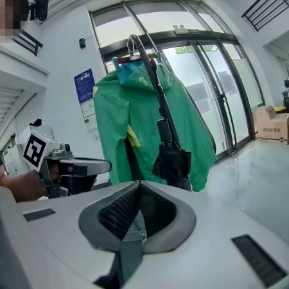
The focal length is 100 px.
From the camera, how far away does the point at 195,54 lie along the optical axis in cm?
135.2

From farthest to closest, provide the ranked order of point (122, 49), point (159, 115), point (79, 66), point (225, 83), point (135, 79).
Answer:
point (225, 83), point (122, 49), point (79, 66), point (159, 115), point (135, 79)

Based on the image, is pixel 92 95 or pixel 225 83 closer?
pixel 92 95

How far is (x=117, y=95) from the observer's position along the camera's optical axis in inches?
13.69

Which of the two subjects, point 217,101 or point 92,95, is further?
point 217,101

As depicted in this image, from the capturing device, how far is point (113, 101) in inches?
13.45

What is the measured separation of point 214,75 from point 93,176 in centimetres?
245.1

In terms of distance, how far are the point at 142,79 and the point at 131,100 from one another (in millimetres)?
99

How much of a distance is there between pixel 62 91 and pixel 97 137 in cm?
95.3

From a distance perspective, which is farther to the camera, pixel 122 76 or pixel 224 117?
pixel 224 117

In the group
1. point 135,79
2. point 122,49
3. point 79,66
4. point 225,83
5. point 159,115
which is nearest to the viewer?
point 135,79

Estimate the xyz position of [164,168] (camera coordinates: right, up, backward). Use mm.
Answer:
(54, -66, -265)

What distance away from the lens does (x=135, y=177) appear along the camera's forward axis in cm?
42.1

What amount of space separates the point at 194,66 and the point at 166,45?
26.69 inches

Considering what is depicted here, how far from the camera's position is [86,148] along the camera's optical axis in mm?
1224

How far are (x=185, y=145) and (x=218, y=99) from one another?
186.0 cm

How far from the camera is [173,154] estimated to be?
25.1 centimetres

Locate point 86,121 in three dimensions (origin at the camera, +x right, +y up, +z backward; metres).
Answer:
(-0.791, 0.299, -1.169)

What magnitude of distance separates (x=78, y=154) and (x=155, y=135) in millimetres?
1304

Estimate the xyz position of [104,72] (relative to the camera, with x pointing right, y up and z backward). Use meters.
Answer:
(-0.615, 1.084, -1.179)

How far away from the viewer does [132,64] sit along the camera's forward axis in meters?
0.356

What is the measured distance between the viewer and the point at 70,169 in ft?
0.566

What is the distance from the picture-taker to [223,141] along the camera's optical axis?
5.494ft
